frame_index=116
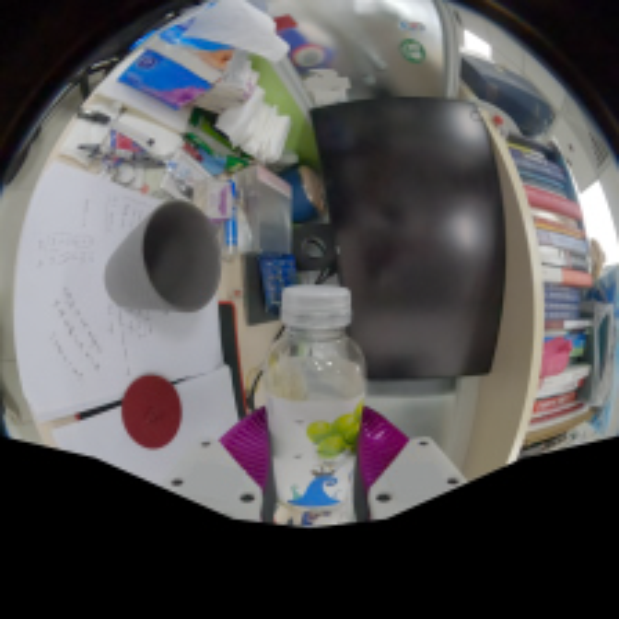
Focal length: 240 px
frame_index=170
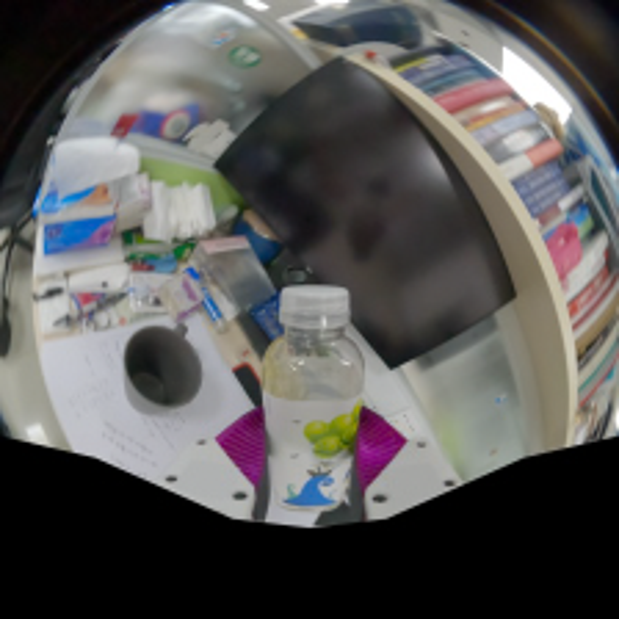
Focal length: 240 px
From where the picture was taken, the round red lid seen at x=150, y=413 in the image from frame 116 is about 195 mm away.
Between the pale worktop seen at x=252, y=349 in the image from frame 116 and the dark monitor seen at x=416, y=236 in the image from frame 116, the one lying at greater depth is the pale worktop.
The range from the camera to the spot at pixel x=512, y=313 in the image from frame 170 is 397 mm.
